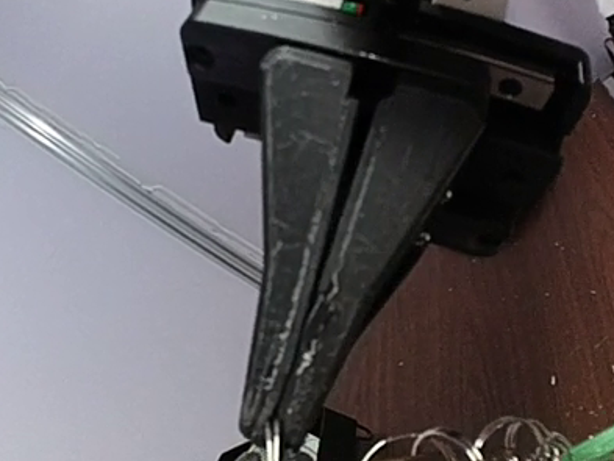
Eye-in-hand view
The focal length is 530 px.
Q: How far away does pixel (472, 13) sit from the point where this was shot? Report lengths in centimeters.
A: 13 cm
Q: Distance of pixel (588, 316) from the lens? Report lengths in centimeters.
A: 45 cm
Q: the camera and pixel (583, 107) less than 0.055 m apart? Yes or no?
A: no
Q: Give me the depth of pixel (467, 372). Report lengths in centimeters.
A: 55 cm
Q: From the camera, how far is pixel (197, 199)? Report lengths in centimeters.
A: 94 cm
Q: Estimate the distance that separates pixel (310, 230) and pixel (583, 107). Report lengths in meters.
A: 0.08 m
